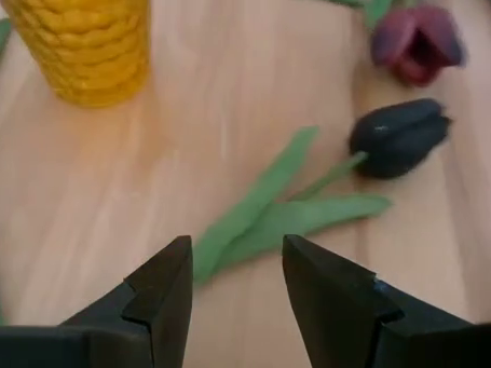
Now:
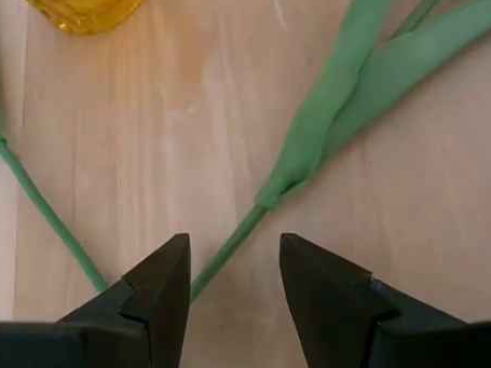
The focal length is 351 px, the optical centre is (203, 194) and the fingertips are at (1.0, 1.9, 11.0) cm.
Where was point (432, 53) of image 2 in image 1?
[312, 220]
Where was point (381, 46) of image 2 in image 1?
[280, 203]
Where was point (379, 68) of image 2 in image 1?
[275, 217]
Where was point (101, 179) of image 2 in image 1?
[35, 225]
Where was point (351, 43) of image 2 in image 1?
[265, 189]
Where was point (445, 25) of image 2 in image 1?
[325, 204]
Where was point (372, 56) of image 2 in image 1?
[272, 207]
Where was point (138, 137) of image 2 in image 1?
[81, 202]
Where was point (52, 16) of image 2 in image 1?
[51, 80]
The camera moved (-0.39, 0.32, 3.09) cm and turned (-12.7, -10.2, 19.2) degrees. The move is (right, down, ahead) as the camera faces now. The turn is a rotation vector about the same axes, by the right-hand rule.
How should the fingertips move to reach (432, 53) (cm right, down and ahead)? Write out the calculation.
In image 1: (312, 220)
Lens distortion: small
Corrected for the turn = (312, 220) rotated by (12.7, 10.2, -19.2) degrees = (377, 90)
Parallax in x = 377 − 432 = -55 px
Pixels from centre = 377 − 203 = 174 px
Depth = (focal length × move right − pixels from centre × move ahead) / parallax = (351 × (-0.39) − 174 × 3.09) / (-55) = (-136.89 − 537.66) / (-55) = -674.55 / (-55) = 12.3 cm
Right of the camera = (x − centre x) × depth / focal length = (432 − 203) × 12.3 / 351 = 8.0 cm
Down from the camera = (y − centre y) × depth / focal length = (53 − 194) × 12.3 / 351 = -4.9 cm
Offset = (right, down, depth) − fingertips = (8.0, -4.9, 12.3) − (1.0, 1.9, 11.0) = (7.0, -6.8, 1.3) cm
Would closing now pinch that exact spot? no
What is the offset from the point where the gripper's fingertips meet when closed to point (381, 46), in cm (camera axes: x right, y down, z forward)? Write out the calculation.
In image 1: (280, 203)
Lens distortion: small
Corrected for the turn = (280, 203) rotated by (12.7, 10.2, -19.2) degrees = (336, 84)
Parallax in x = 336 − 381 = -45 px
Pixels from centre = 336 − 203 = 133 px
Depth = (focal length × move right − pixels from centre × move ahead) / parallax = (351 × (-0.39) − 133 × 3.09) / (-45) = (-136.89 − 410.97) / (-45) = -547.86 / (-45) = 12.2 cm
Right of the camera = (x − centre x) × depth / focal length = (381 − 203) × 12.2 / 351 = 6.2 cm
Down from the camera = (y − centre y) × depth / focal length = (46 − 194) × 12.2 / 351 = -5.1 cm
Offset = (right, down, depth) − fingertips = (6.2, -5.1, 12.2) − (1.0, 1.9, 11.0) = (5.2, -7.0, 1.2) cm
Would closing now pinch that exact spot? no
